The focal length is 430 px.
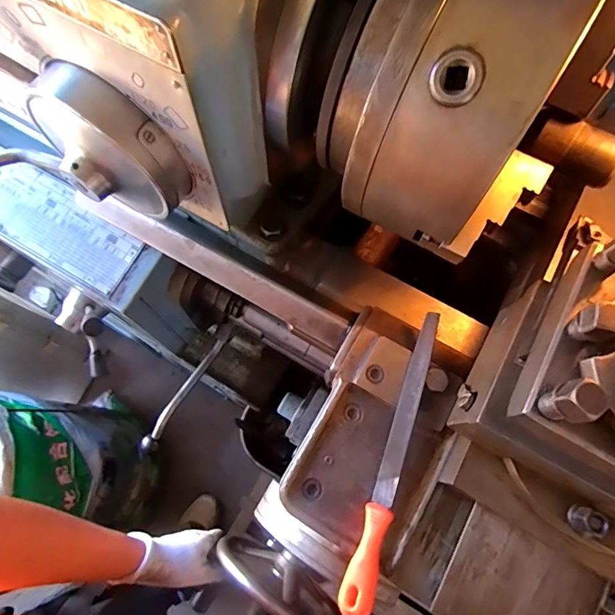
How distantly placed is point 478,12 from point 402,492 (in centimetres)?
38.2

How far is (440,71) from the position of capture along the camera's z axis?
0.265 meters

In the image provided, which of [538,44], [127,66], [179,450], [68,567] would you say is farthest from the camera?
[179,450]

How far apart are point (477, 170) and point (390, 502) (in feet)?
0.965

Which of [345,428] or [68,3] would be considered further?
[345,428]

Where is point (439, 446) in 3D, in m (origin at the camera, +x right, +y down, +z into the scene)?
(0.133, 0.140, 0.431)

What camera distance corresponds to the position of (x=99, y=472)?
923 millimetres

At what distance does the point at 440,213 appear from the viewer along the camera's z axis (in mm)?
320

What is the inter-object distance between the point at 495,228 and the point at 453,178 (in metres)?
0.393

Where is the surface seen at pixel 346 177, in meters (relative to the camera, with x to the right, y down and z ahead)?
(0.030, -0.101, 0.336)

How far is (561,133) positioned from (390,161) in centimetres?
14.6

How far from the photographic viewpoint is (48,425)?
2.868ft

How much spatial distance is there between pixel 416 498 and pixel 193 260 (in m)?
0.366

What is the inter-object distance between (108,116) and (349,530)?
44.1 cm

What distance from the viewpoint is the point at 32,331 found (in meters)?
1.078

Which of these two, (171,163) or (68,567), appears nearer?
(171,163)

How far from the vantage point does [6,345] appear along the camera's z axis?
1034 mm

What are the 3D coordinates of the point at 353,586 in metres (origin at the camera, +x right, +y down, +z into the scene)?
(0.040, 0.243, 0.370)

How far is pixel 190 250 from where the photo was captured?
1.719 ft

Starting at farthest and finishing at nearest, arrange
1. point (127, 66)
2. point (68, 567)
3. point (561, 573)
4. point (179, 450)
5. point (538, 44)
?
point (179, 450)
point (68, 567)
point (561, 573)
point (127, 66)
point (538, 44)

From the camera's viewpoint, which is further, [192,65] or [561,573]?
[561,573]

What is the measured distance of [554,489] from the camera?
14.11 inches

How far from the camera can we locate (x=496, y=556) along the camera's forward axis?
37.9cm
